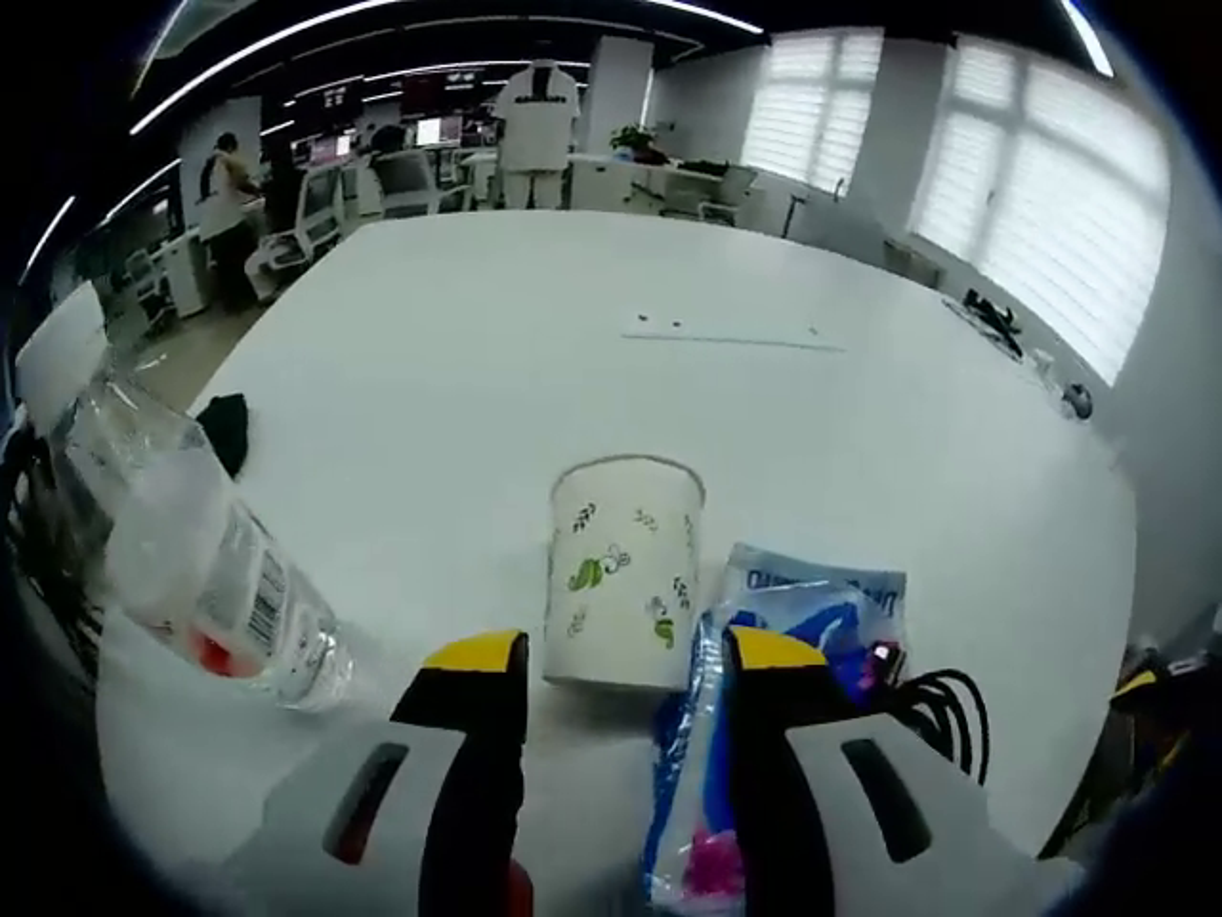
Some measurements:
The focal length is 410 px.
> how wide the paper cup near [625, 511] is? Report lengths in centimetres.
5.2
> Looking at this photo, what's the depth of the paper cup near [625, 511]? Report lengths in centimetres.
14.1
